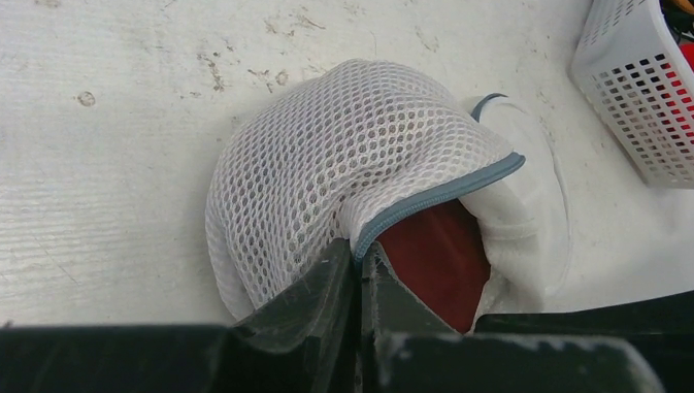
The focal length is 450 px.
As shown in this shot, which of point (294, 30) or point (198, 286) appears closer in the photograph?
point (198, 286)

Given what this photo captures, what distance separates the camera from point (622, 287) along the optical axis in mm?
422

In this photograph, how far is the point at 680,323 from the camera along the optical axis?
15.0 centimetres

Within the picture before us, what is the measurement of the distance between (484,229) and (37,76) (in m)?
0.21

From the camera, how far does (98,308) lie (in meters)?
0.18

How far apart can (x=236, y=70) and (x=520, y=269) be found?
0.19m

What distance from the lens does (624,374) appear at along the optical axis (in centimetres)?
3.0

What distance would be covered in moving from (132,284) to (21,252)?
0.04 metres

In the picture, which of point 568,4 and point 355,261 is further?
point 568,4

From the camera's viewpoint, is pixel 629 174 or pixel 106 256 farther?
pixel 629 174

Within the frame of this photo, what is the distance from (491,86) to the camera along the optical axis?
377 millimetres

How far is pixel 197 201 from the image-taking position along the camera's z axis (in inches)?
8.52

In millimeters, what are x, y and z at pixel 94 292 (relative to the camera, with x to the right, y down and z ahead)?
(-102, 39, 185)

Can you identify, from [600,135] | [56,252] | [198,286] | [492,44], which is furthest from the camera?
[600,135]

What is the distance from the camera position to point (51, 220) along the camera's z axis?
0.600 ft

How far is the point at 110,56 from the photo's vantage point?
211 mm

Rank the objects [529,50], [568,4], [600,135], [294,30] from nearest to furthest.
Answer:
[294,30]
[529,50]
[600,135]
[568,4]

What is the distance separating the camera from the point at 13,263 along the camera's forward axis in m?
0.17

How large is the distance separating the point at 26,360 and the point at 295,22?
0.27 metres

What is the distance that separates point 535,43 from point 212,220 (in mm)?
388

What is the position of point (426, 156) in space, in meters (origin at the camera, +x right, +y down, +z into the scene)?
(0.025, -0.012, 0.138)

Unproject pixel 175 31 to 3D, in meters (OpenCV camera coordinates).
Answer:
(-0.086, -0.084, 0.231)

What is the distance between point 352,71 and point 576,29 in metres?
0.45
